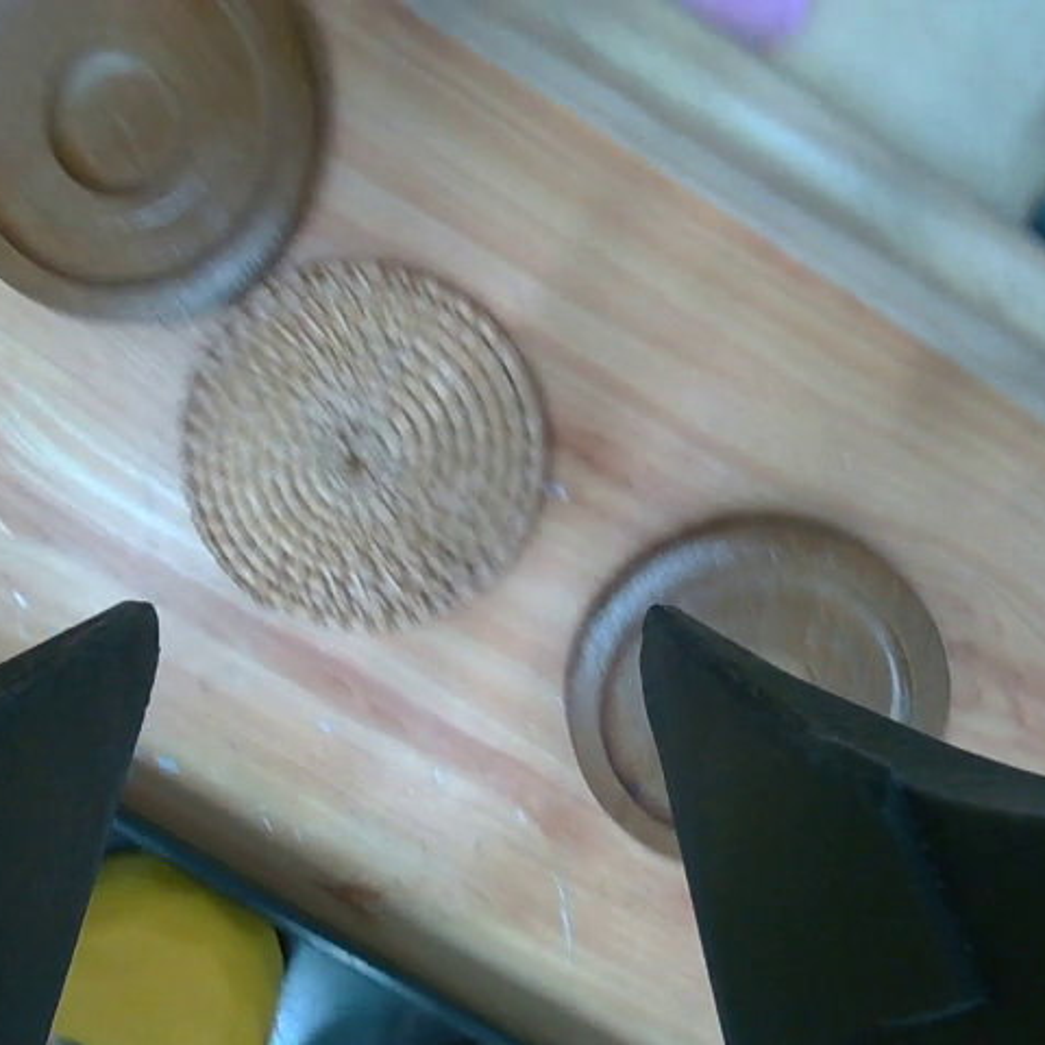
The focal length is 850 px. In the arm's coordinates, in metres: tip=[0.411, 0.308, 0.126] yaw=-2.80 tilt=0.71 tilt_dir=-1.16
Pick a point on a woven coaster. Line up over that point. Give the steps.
Woven coaster: pixel (362, 443)
Spot straight below the gripper: (428, 529)
Offset right in the picture: about -0.020 m
Offset up in the picture: about 0.025 m
Picture right, in the arm's axes = (cos(yaw), sin(yaw)) = (cos(-2.80), sin(-2.80)) = (-0.942, -0.335)
Picture up, in the arm's axes = (-sin(yaw), cos(yaw)) = (0.335, -0.942)
Move = offset right * picture right + offset up * picture up = -0.020 * (-0.942, -0.335) + 0.025 * (0.335, -0.942) = (0.027, -0.017) m
Target = tip + move = (0.411, 0.308) + (0.027, -0.017) = (0.438, 0.291) m
Distance to move = sqrt(0.027^2 + (-0.017)^2) = 0.032 m
Lined up before moving (within 0.02 m)? 0.032 >= 0.02, so no
